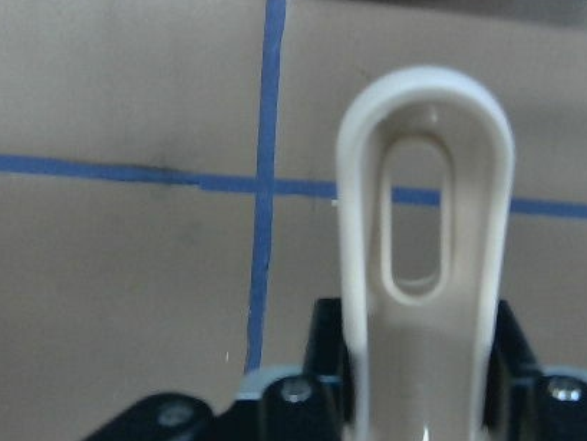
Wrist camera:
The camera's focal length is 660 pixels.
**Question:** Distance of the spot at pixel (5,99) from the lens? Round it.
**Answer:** 16 inches

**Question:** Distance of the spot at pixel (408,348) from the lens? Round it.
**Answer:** 6 inches

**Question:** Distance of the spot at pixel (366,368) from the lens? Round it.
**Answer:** 6 inches

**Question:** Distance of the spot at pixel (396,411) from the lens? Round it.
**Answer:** 7 inches

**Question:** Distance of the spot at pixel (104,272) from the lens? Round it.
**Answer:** 17 inches

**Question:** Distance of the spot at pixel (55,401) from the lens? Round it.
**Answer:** 18 inches

